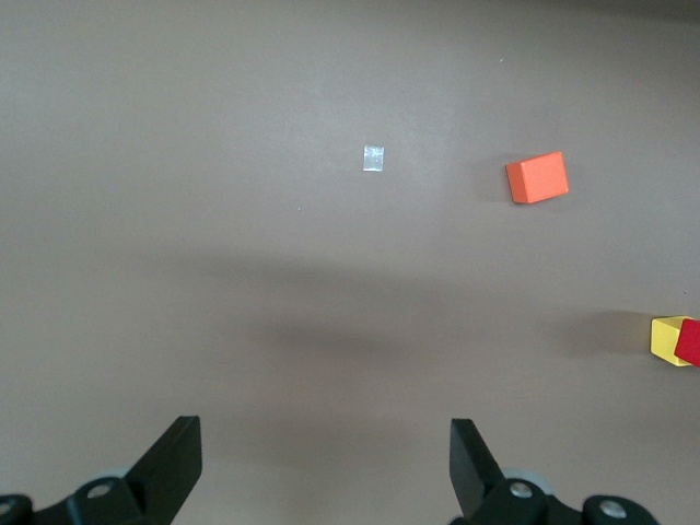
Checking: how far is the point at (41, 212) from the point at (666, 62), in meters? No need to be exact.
0.81 m.
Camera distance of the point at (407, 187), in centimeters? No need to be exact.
54 cm.
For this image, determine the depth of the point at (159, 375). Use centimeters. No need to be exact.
58 cm.
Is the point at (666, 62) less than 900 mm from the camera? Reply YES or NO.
YES.
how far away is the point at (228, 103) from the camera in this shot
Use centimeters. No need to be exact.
52 cm.
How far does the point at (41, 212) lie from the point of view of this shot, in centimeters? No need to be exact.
54 cm.
